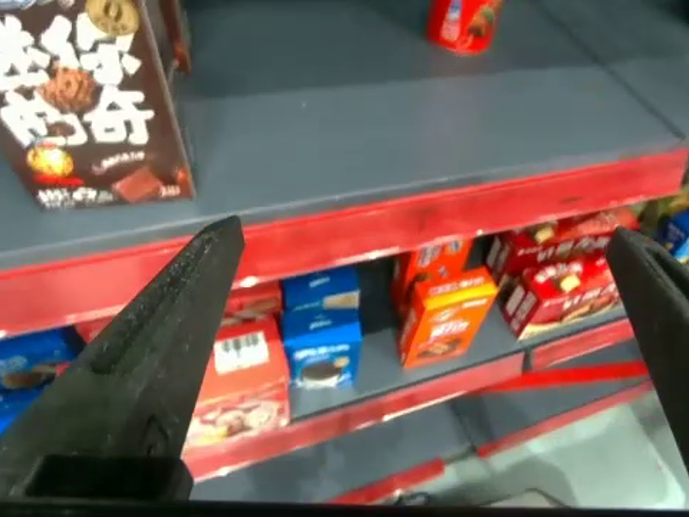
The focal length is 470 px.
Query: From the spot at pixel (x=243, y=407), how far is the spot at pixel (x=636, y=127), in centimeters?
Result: They're about 48.7 cm apart.
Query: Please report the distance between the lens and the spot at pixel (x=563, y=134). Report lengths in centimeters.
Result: 39.0 cm.
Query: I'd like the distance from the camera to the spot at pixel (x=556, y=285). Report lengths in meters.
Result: The depth is 0.677 m.
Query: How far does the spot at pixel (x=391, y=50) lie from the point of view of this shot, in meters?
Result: Its depth is about 0.451 m.
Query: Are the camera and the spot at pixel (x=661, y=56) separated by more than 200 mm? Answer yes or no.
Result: Yes.
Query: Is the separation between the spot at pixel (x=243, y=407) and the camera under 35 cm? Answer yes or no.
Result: No.
